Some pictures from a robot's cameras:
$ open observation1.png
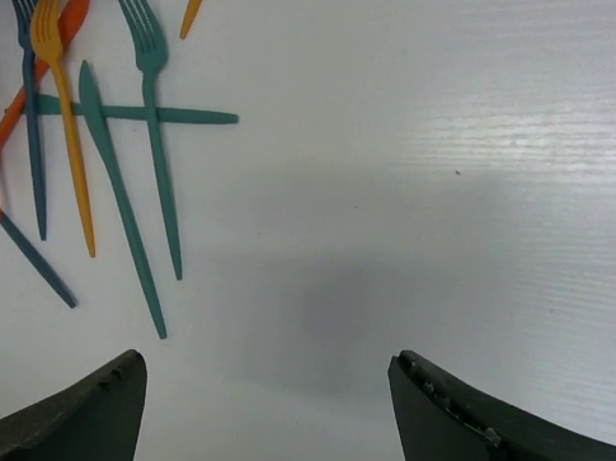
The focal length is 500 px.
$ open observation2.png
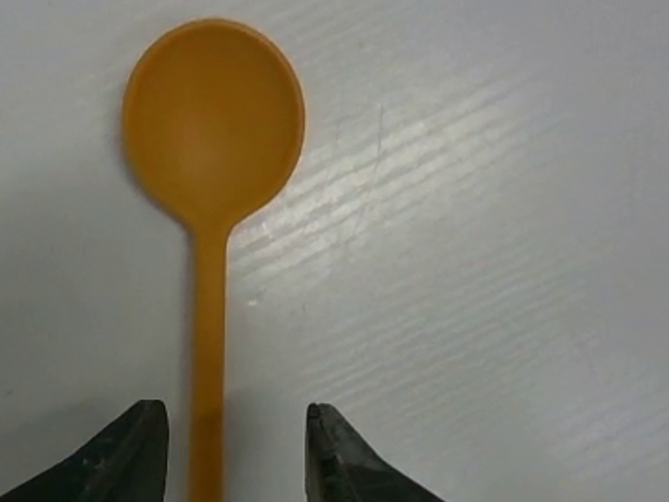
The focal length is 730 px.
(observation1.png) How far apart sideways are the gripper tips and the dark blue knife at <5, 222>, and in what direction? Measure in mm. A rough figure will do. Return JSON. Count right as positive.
{"right_mm": -200}
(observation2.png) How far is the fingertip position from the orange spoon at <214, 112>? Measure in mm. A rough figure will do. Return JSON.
{"estimate_mm": 67}
